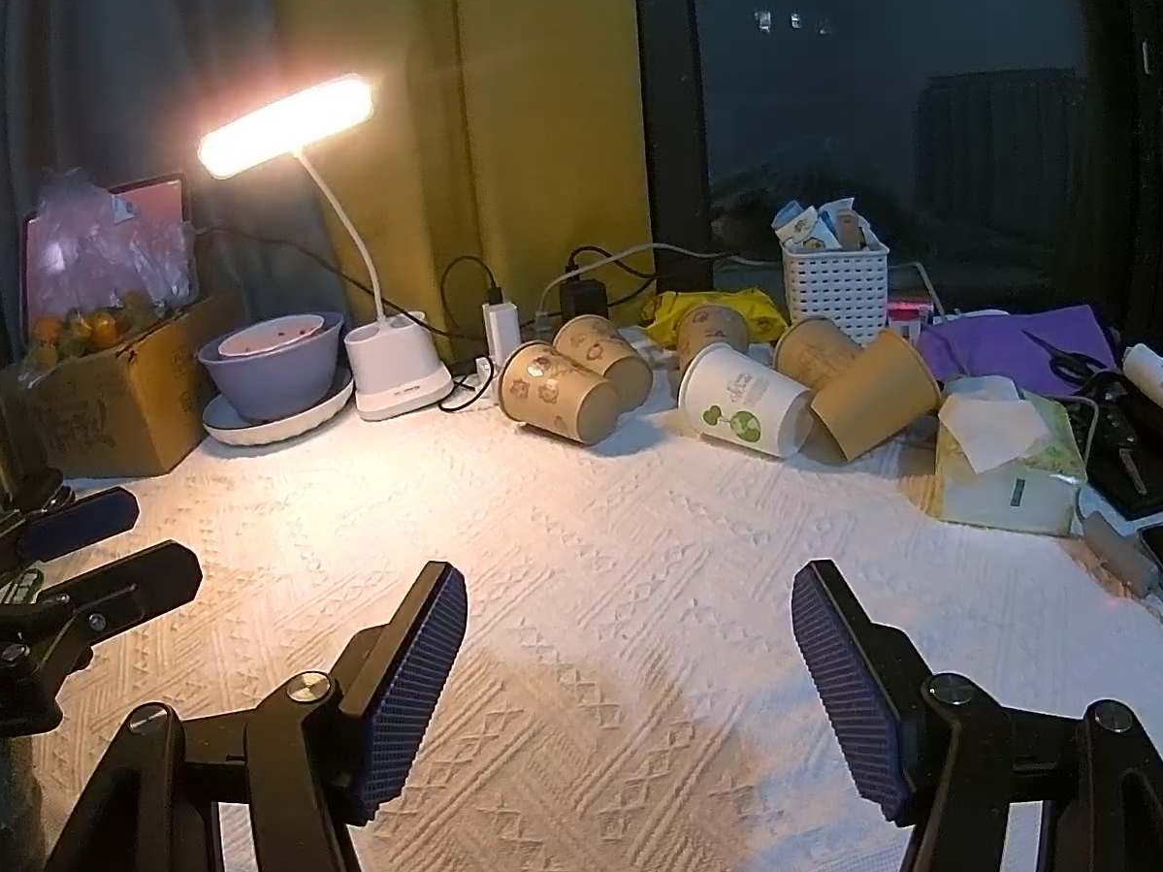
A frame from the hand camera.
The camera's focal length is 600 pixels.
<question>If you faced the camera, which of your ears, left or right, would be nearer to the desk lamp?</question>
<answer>Right.</answer>
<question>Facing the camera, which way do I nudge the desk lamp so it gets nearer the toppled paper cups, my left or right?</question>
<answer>Left.</answer>
